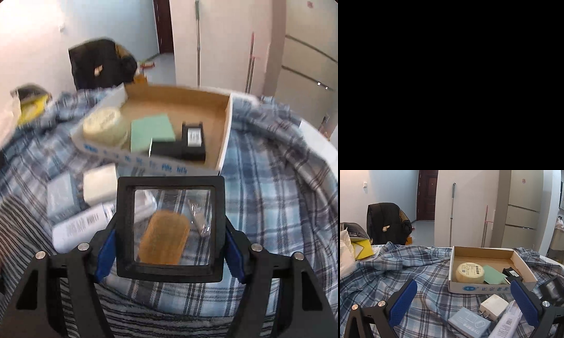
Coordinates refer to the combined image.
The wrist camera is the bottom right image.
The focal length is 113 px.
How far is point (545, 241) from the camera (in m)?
1.521
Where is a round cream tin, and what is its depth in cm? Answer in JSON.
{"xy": [470, 275], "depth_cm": 25.3}
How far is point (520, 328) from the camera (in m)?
0.165
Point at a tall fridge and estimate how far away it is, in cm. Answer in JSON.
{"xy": [521, 200], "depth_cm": 118.5}
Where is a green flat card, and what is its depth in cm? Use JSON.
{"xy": [492, 275], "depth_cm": 32.4}
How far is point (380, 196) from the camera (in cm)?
168.2
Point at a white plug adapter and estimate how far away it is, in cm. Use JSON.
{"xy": [494, 306], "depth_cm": 20.3}
